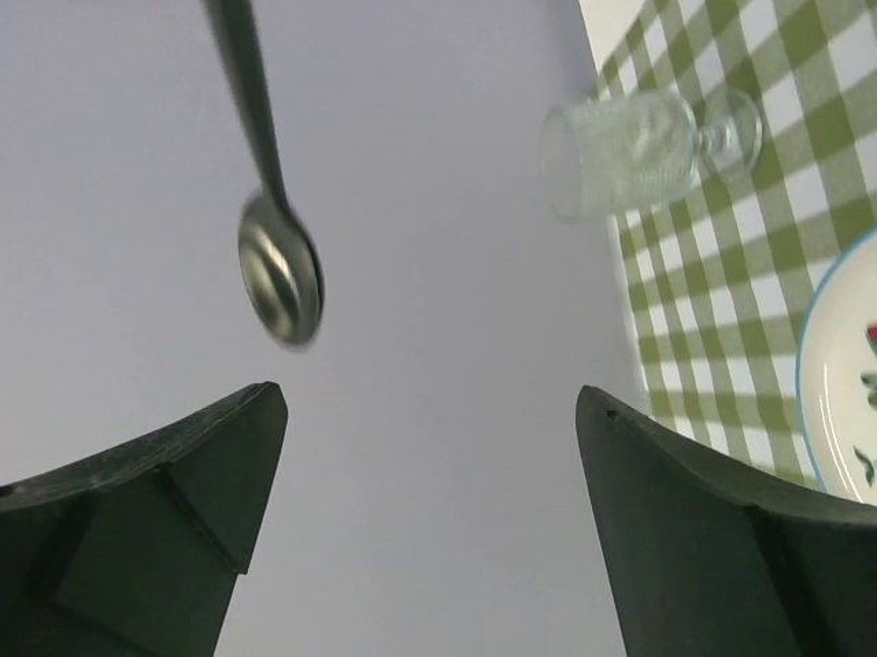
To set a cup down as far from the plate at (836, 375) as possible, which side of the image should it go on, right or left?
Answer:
left
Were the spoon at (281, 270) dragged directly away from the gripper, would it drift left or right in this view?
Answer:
left
